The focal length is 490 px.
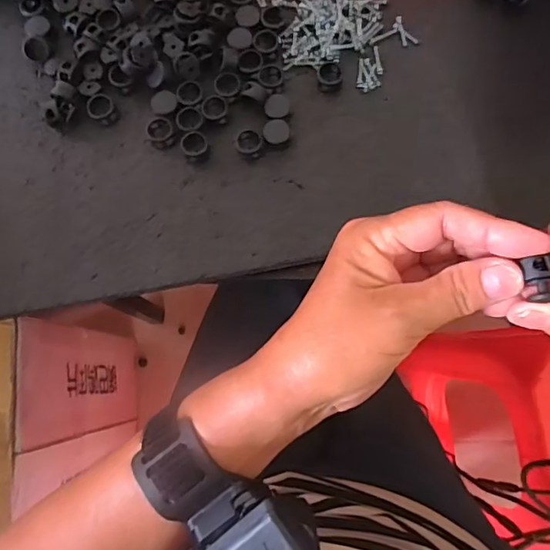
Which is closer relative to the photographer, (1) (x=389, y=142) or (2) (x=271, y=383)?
(2) (x=271, y=383)

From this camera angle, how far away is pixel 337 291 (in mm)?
222

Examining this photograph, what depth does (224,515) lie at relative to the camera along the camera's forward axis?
0.233 m

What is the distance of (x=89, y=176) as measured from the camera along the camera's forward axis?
0.314m

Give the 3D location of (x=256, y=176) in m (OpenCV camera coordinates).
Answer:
(-0.011, -0.062, 0.311)

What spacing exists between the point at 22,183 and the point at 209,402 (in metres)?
0.197

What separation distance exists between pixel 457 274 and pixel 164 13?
258 mm

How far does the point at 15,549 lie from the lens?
243 millimetres

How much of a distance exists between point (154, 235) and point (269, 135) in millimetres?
94

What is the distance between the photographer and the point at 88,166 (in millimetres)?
316

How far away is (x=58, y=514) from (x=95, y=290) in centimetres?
11.9

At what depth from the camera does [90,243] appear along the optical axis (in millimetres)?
300

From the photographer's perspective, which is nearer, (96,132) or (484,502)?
(96,132)

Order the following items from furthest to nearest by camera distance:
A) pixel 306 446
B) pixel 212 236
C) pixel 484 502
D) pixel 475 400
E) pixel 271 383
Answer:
pixel 475 400, pixel 484 502, pixel 306 446, pixel 212 236, pixel 271 383

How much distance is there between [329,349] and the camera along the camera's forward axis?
0.696 ft

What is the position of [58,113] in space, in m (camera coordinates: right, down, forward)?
(-0.137, -0.102, 0.312)

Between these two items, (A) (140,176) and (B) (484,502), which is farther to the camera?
(B) (484,502)

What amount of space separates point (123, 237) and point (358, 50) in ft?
0.634

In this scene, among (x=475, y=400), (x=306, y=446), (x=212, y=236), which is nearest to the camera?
(x=212, y=236)

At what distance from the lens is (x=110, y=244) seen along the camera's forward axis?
11.75 inches

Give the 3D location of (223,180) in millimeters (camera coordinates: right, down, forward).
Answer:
(-33, -60, 312)

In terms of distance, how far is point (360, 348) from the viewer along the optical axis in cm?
20.8

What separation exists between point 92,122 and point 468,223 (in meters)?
0.240
